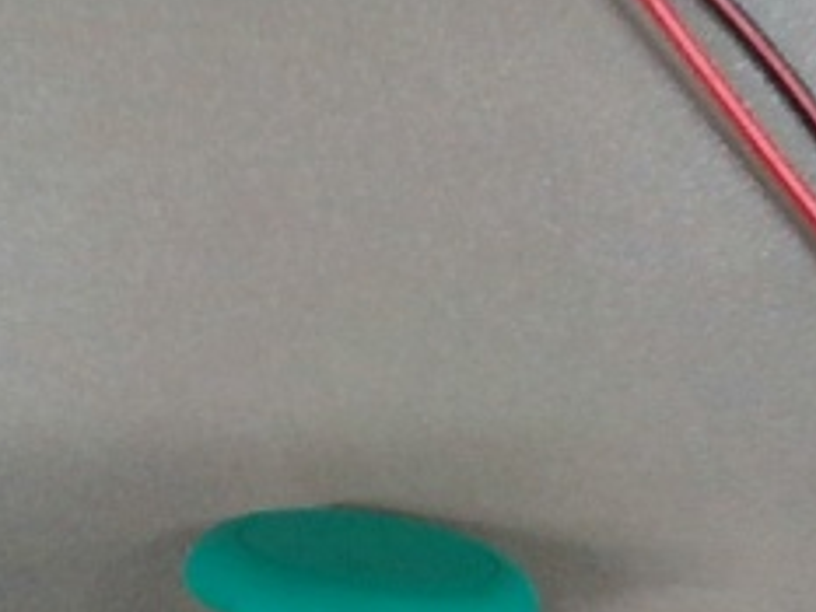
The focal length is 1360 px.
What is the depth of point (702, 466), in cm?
16.5
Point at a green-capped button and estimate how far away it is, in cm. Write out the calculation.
Position in the image: (362, 603)
Opposite edges: (204, 603), (537, 603)
Apparent size = 537 − 204 = 333 px
Actual size ≈ 3.5 cm
Depth = focal length × actual size / apparent size = 1360 × 3.5 / 333 = 14.3 cm
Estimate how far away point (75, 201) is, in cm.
16.5
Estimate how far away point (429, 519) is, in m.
0.17
